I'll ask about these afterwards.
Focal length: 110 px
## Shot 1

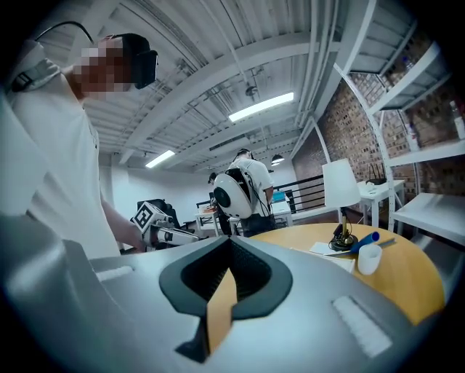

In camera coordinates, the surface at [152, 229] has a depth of 23 cm.
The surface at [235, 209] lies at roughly 81 cm from the camera.
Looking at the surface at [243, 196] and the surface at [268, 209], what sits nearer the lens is the surface at [243, 196].
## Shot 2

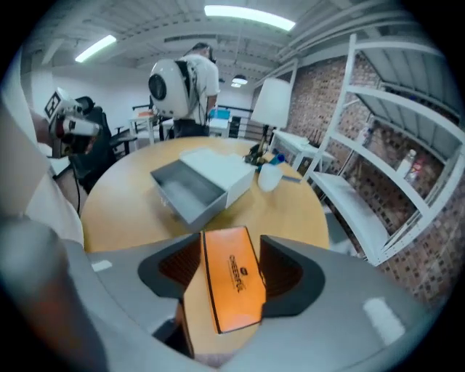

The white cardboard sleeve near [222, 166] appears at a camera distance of 32 cm.
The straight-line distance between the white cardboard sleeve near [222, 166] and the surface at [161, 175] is 21 cm.
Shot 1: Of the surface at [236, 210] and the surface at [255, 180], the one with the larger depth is the surface at [255, 180].
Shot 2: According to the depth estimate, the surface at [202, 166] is 32 cm from the camera.
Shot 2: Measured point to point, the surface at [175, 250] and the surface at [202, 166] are 27 cm apart.
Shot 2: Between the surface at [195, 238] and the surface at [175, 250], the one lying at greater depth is the surface at [195, 238].
